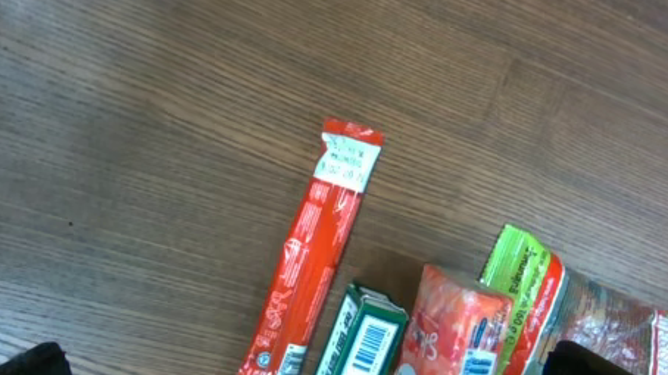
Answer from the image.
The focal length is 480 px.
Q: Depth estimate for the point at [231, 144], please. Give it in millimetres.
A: 232 millimetres
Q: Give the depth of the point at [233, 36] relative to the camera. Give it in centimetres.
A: 22.8 centimetres
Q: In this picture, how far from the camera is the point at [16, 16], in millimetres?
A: 205 millimetres
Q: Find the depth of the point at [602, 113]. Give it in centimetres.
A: 27.9 centimetres
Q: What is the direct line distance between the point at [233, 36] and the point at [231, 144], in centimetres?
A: 5.2 centimetres
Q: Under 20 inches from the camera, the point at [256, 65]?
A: yes
